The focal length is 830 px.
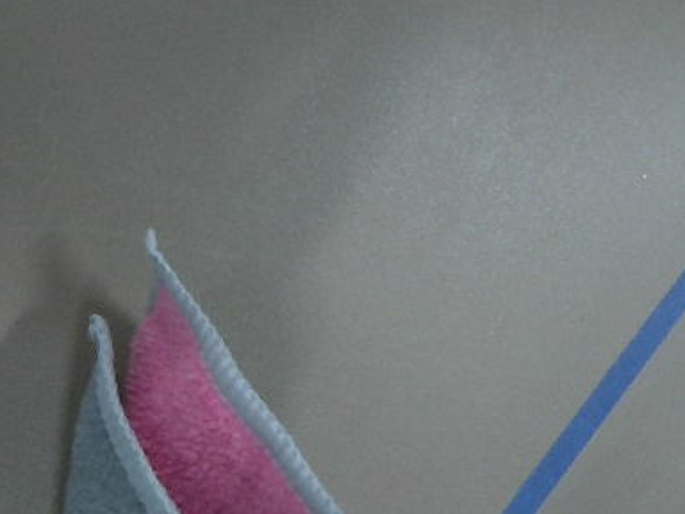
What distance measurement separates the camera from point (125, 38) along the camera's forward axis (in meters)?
0.198

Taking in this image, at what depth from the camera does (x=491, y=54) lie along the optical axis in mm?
238

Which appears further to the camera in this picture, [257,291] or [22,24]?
[257,291]

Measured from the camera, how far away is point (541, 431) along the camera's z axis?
0.256 meters

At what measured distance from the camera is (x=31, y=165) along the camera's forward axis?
0.629ft

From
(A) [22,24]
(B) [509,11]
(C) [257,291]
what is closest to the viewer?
(A) [22,24]

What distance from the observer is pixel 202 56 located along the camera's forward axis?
20.6 centimetres

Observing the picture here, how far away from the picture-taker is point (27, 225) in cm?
19.2

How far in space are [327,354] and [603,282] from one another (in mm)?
94

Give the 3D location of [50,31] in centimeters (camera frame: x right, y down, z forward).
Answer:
(-6.8, -5.3, 19.1)

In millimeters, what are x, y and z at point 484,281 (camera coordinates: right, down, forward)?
(41, 7, 243)

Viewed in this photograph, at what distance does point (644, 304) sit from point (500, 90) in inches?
3.39

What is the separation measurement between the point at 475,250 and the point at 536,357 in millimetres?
40

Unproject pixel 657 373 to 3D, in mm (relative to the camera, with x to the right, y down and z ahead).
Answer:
(102, 38, 273)

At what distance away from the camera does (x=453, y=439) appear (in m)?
0.244

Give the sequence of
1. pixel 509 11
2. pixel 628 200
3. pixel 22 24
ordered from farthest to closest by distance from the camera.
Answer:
pixel 628 200 → pixel 509 11 → pixel 22 24

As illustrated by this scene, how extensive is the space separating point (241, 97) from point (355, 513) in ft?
0.389

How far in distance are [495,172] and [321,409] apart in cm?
8.4

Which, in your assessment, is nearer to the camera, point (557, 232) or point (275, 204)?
point (275, 204)

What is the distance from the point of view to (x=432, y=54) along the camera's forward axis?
0.231m

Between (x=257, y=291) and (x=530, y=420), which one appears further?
(x=530, y=420)

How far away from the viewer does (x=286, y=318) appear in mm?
220

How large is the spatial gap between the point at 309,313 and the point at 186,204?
4.4 centimetres
